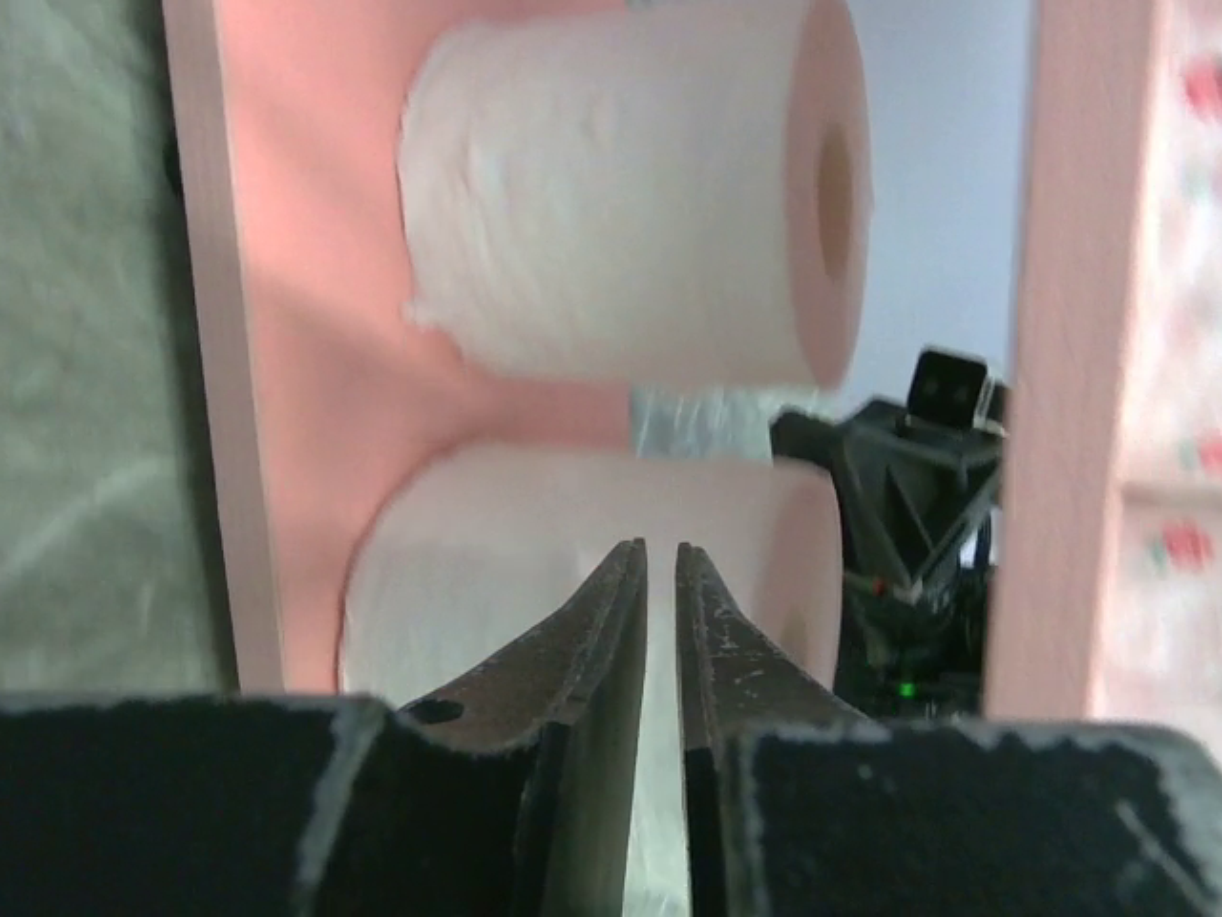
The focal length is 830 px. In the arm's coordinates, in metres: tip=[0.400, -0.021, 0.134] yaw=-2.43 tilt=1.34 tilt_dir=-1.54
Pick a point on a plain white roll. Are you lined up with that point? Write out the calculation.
Plain white roll: pixel (508, 520)
Going straight down, the gripper lands at: (264, 532)
Offset right in the image ≈ 0.036 m
Offset up in the image ≈ 0.002 m
Image right, in the arm's axes = (cos(yaw), sin(yaw)) = (cos(-2.43), sin(-2.43)) = (-0.757, -0.653)
Image up, in the arm's axes = (-sin(yaw), cos(yaw)) = (0.653, -0.757)
Move = offset right × image right + offset up × image up = 0.036 × (-0.757, -0.653) + 0.002 × (0.653, -0.757) = (-0.026, -0.025) m
Target = tip + move = (0.400, -0.021) + (-0.026, -0.025) = (0.374, -0.046) m
Distance to move = √((-0.026)² + (-0.025)²) = 0.036 m
Lined up (within 0.02 m)? 0.036 ≥ 0.02, so no
